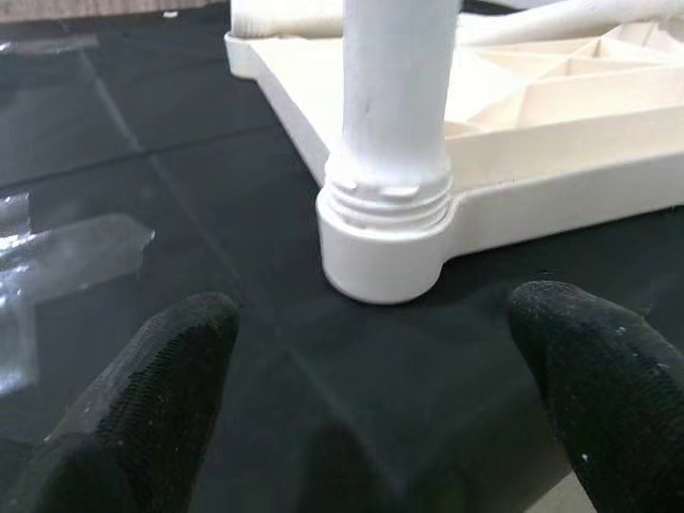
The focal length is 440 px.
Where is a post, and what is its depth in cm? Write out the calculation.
Location: (386, 203)
Edges: (333, 149), (444, 152)
Size in pixels = √((444 − 333)² + (152 − 149)²) = 111 px
True size ≈ 4.2 cm
Depth = focal length × true size / size in pixels = 440 × 4.2 / 111 = 16.6 cm
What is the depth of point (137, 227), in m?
0.233
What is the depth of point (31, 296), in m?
0.190
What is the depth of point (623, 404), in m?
0.065
